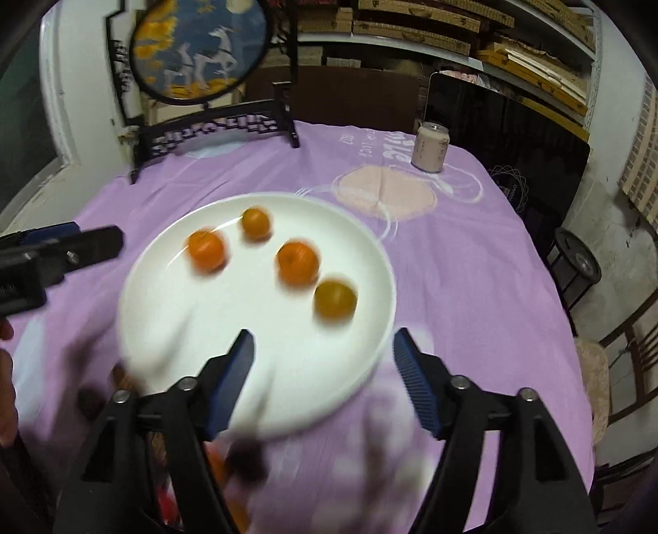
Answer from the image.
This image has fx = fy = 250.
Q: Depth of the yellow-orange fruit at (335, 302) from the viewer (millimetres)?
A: Approx. 195 millimetres.
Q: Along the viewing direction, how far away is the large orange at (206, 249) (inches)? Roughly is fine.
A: Approx. 9 inches.
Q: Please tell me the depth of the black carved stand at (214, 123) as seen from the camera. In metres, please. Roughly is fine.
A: Approx. 0.46 metres.
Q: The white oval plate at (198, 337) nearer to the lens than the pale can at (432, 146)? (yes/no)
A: Yes.
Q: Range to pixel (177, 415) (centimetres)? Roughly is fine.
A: Approx. 6 centimetres.
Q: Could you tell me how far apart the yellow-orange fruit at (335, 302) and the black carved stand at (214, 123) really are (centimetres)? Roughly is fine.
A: Approx. 51 centimetres.
